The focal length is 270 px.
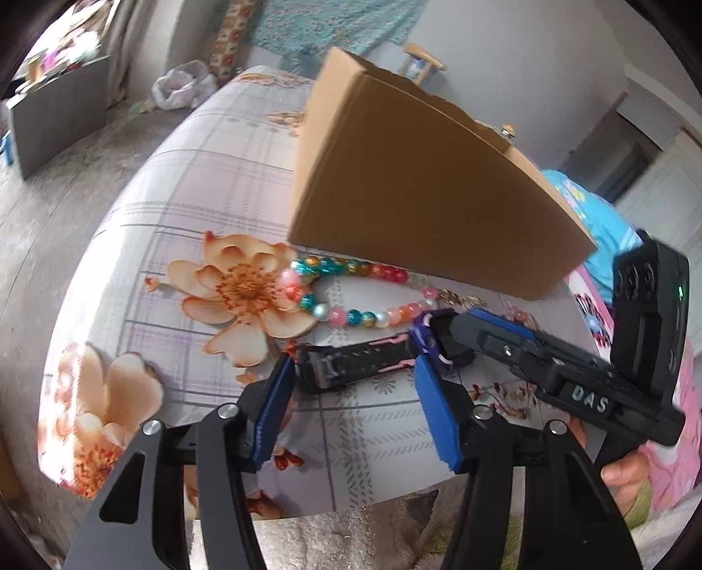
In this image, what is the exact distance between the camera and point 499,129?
1723 millimetres

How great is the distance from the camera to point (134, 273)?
0.347 feet

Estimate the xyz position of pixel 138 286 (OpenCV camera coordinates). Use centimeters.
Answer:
(-10.6, -0.5, 10.4)

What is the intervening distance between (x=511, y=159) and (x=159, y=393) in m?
0.456

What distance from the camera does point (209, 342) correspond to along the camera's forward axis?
11.0 centimetres

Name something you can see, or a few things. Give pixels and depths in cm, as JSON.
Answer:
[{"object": "watch strap", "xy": [355, 364], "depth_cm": 13.7}, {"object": "box", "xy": [416, 184], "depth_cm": 13.3}]

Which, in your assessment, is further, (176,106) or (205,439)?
(176,106)

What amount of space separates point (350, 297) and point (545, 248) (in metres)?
0.174

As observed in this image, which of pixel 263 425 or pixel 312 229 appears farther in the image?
pixel 312 229

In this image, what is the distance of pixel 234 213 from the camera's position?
0.519 feet

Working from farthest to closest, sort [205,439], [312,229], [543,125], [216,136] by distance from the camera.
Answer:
[543,125]
[216,136]
[312,229]
[205,439]

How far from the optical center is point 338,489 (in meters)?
0.100

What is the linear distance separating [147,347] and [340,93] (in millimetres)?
145

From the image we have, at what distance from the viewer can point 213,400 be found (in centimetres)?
9.7

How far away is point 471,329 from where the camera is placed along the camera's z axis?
14.4 centimetres

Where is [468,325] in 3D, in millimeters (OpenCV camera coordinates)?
(68, 17, 146)

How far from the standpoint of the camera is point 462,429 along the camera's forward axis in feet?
0.211

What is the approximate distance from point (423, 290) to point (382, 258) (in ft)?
0.129
